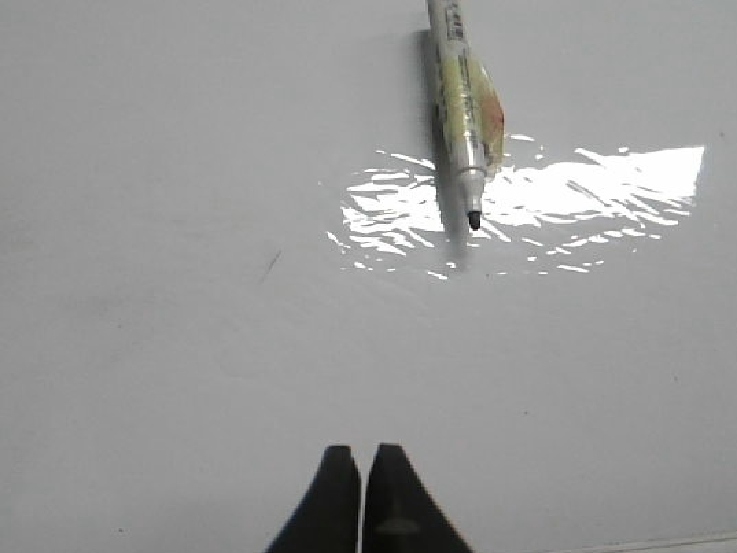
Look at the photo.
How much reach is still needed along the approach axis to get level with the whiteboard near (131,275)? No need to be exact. 17cm
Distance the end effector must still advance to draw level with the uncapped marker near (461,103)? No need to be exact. 20cm
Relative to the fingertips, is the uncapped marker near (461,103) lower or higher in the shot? higher
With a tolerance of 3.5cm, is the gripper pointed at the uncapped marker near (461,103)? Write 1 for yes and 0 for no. 0
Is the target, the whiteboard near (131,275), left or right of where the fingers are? left
